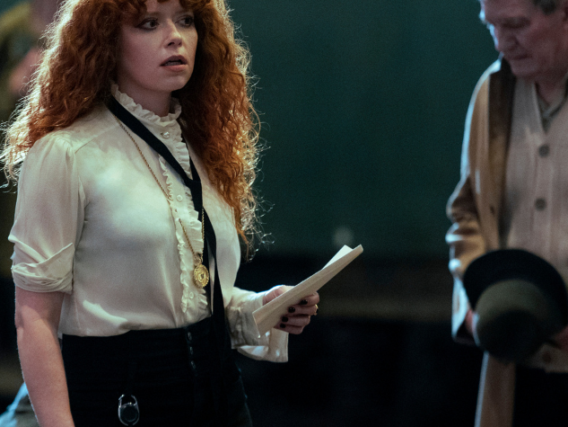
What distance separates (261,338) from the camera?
4545mm

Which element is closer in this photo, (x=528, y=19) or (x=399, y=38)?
(x=528, y=19)

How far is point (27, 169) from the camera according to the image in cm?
417

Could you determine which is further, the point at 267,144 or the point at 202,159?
the point at 267,144

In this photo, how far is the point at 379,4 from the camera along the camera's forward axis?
29.9 ft

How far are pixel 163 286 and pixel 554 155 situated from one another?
1.84 m

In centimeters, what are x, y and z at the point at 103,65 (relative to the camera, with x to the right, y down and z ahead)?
(-35, -29, 432)

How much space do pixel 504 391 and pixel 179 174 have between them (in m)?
1.78

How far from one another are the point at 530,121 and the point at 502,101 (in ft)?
0.51

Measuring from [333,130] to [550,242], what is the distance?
3.60 meters

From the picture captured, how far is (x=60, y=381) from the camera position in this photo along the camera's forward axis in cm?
408

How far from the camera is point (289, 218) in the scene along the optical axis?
9.41m

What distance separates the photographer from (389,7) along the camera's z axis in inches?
357

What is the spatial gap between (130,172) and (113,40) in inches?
11.0

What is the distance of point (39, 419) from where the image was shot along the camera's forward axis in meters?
4.11

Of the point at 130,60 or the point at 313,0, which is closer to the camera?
the point at 130,60

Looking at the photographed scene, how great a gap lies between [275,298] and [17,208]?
22.2 inches

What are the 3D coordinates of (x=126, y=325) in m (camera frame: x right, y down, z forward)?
(-0.29, 0.21, 4.14)

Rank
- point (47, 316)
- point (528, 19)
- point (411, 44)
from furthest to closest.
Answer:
1. point (411, 44)
2. point (528, 19)
3. point (47, 316)

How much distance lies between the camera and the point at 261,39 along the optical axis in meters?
9.48

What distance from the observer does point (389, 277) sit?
914 cm

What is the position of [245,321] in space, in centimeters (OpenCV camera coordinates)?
(-8, 22, 450)

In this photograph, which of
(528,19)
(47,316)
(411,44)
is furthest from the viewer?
(411,44)
